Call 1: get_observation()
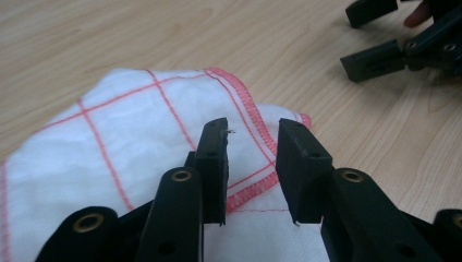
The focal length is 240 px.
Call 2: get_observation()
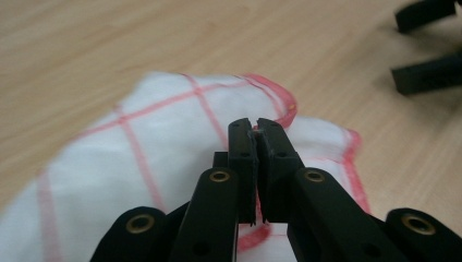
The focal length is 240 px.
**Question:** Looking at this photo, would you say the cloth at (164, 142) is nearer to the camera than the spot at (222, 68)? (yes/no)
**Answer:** Yes.

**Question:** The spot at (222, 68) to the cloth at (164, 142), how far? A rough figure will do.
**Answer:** Best guess: 90 mm.

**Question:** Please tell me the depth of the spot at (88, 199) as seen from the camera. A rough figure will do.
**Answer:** It's 117 mm away.

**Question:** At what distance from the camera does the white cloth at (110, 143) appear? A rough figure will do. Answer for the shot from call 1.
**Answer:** Estimated at 137 mm.

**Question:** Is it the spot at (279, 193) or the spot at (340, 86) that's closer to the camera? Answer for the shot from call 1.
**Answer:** The spot at (279, 193), it seems.

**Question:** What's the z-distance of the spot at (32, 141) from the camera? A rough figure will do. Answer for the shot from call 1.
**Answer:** 131 mm from the camera.

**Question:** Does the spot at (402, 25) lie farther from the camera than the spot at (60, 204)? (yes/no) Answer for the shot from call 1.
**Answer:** Yes.

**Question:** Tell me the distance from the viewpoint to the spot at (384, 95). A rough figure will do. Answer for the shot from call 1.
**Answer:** Somewhere near 194 mm.

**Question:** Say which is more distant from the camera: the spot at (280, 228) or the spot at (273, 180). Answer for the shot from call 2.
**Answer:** It's the spot at (280, 228).

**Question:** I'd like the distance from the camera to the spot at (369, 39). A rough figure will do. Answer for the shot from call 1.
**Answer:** The depth is 234 mm.

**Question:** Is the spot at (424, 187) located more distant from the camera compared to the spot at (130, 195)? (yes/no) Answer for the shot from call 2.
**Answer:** Yes.

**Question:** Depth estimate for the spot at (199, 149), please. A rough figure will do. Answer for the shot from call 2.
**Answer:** The camera is 134 mm from the spot at (199, 149).

